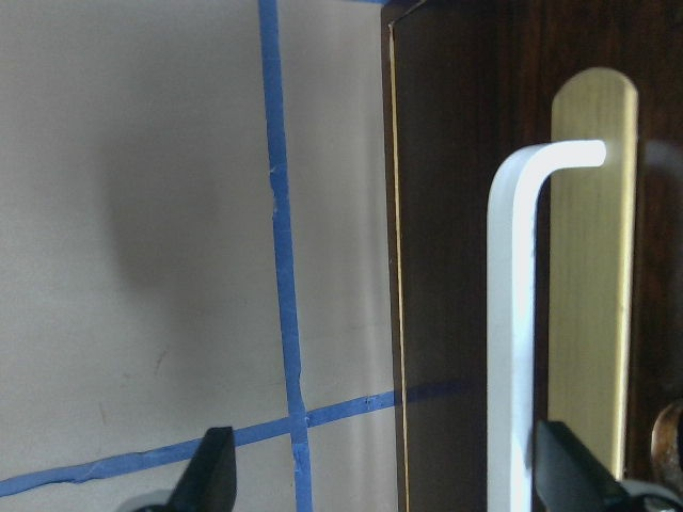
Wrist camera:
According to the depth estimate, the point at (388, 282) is 31.3 cm from the camera.
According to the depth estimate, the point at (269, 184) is 27.5 cm from the camera.
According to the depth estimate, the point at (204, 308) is 27.3 cm from the camera.
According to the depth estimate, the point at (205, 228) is 26.6 cm from the camera.
